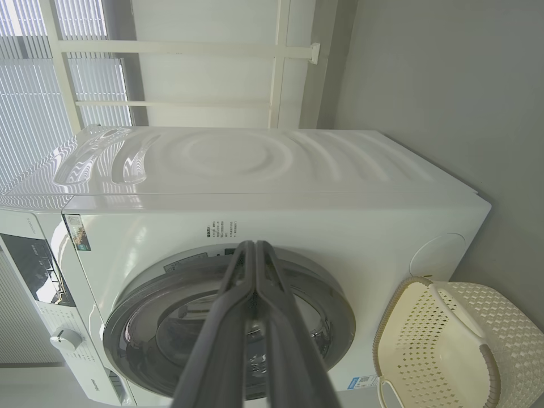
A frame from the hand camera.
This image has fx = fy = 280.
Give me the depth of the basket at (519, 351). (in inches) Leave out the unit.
15.7
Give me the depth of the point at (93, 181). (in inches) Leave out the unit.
19.2
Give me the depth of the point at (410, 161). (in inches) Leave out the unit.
27.3
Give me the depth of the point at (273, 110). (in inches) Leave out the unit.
56.3
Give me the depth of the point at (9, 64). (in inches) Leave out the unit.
49.8
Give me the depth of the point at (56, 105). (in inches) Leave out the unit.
54.3
